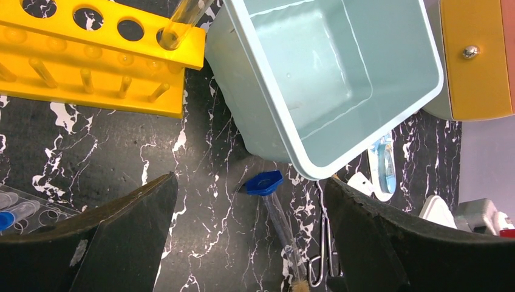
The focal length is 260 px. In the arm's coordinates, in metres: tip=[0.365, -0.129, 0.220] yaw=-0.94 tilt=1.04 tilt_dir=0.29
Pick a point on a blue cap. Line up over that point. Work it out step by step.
Blue cap: at (262, 185)
Going straight down, the gripper lands at: (169, 172)
Gap right in the image: about 0.111 m
Gap up in the image: about -0.017 m
Image right, in the arm's axes = (cos(yaw), sin(yaw)) = (cos(-0.94), sin(-0.94)) = (0.590, -0.808)
Image up, in the arm's axes = (-sin(yaw), cos(yaw)) = (0.808, 0.590)
Move = gap right * image right + gap up * image up = 0.111 * (0.590, -0.808) + (-0.017) * (0.808, 0.590) = (0.052, -0.100) m
Goal = tip + move = (0.365, -0.129) + (0.052, -0.100) = (0.417, -0.229) m
Distance to move = sqrt(0.052^2 + (-0.100)^2) = 0.113 m
Lined up already (within 0.02 m)? 0.113 >= 0.02, so no
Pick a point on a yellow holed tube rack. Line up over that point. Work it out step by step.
Yellow holed tube rack: at (68, 64)
Going straight down, the gripper lands at: (169, 172)
Gap right in the image: about -0.109 m
Gap up in the image: about 0.112 m
Image right, in the arm's axes = (cos(yaw), sin(yaw)) = (cos(-0.94), sin(-0.94)) = (0.590, -0.808)
Image up, in the arm's axes = (-sin(yaw), cos(yaw)) = (0.808, 0.590)
Move = gap right * image right + gap up * image up = -0.109 * (0.590, -0.808) + 0.112 * (0.808, 0.590) = (0.026, 0.154) m
Goal = tip + move = (0.365, -0.129) + (0.026, 0.154) = (0.391, 0.025) m
Distance to move = sqrt(0.026^2 + 0.154^2) = 0.156 m
Lined up already (within 0.02 m)? 0.156 >= 0.02, so no
